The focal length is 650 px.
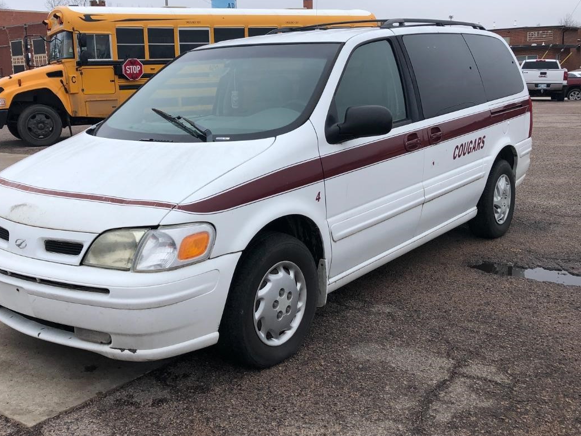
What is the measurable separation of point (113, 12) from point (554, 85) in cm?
2056

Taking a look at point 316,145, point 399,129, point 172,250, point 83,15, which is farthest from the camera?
point 83,15

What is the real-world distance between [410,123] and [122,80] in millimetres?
10534

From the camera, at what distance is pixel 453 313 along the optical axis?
170 inches

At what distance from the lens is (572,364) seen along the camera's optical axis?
3598 millimetres

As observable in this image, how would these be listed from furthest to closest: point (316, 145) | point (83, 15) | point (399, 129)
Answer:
1. point (83, 15)
2. point (399, 129)
3. point (316, 145)

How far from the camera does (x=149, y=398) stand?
3.20 metres

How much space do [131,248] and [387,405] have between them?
1.43 meters

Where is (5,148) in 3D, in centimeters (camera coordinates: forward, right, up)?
(1360, -615, 150)

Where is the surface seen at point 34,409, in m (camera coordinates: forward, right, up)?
(3.07, -1.23, -0.92)

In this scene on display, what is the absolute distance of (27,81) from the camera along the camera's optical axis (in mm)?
13395

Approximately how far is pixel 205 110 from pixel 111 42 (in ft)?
33.9

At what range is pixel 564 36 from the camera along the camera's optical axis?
5522 cm

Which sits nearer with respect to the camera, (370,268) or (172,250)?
(172,250)

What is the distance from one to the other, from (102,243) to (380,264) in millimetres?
2022

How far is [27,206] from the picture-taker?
10.6 ft

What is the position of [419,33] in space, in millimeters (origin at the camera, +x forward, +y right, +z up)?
(4892, 973, 1392)

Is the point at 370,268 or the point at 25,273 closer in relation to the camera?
the point at 25,273

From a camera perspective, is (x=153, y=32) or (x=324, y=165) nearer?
(x=324, y=165)

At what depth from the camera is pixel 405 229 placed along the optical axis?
14.7 feet

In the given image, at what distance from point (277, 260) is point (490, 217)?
118 inches

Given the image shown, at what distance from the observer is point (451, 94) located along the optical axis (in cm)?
499

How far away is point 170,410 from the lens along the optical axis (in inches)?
122
